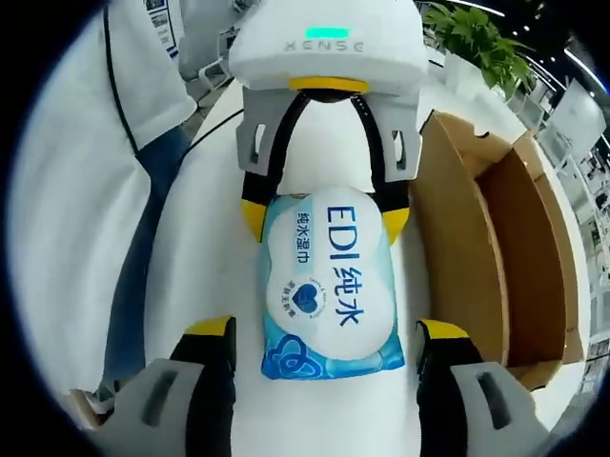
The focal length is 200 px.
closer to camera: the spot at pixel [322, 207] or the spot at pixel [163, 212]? the spot at pixel [322, 207]
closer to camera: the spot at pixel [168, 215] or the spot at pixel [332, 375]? the spot at pixel [332, 375]
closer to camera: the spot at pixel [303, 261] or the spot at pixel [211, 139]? the spot at pixel [303, 261]
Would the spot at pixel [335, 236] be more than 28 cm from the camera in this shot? no
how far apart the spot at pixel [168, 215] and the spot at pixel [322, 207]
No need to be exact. 19 cm
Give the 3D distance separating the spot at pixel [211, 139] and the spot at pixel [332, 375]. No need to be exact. 31 cm
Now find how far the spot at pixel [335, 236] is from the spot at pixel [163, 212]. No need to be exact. 21 cm
